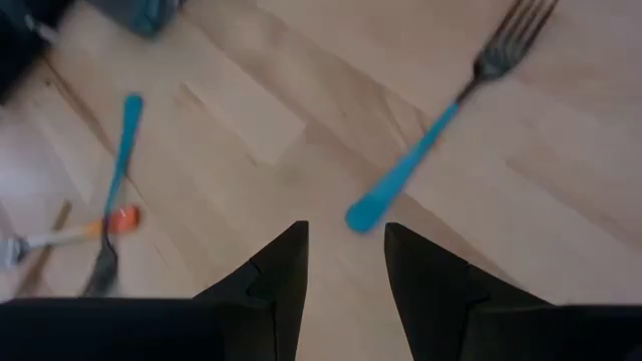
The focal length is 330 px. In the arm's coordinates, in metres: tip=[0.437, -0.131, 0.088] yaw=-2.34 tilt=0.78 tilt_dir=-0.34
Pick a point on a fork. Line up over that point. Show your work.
Fork: at (509, 44)
Going straight down, the gripper lands at: (401, 265)
Offset right in the image ≈ 0.078 m
Offset up in the image ≈ 0.124 m
Image right, in the arm's axes = (cos(yaw), sin(yaw)) = (cos(-2.34), sin(-2.34)) = (-0.696, -0.718)
Image up, in the arm's axes = (-sin(yaw), cos(yaw)) = (0.718, -0.696)
Move = offset right * image right + offset up * image up = 0.078 * (-0.696, -0.718) + 0.124 * (0.718, -0.696) = (0.035, -0.142) m
New position = tip + move = (0.437, -0.131) + (0.035, -0.142) = (0.472, -0.273) m
Distance to move = sqrt(0.035^2 + (-0.142)^2) = 0.146 m
Lined up to begin with (within 0.02 m)? 0.146 >= 0.02, so no
